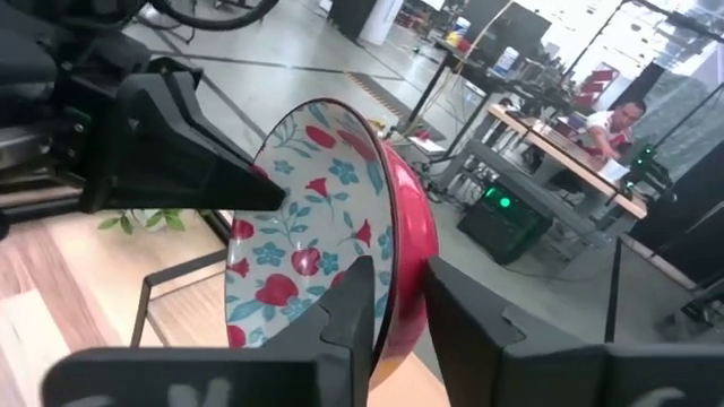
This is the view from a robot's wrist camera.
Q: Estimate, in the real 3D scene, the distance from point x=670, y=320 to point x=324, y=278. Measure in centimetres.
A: 400.9 cm
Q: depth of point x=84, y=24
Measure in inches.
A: 5.8 in
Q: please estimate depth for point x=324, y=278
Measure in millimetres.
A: 176 mm
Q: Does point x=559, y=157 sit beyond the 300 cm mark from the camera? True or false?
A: false
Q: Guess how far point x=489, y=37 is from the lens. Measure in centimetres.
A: 294.5 cm
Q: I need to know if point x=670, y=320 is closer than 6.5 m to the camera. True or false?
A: true
